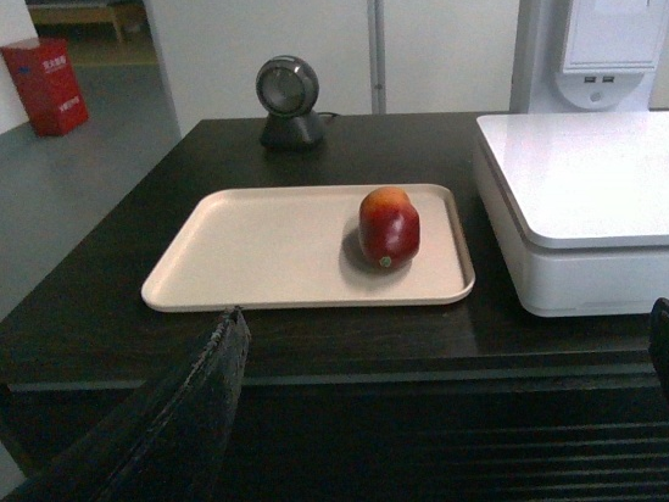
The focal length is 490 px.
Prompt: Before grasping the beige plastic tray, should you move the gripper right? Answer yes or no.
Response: No

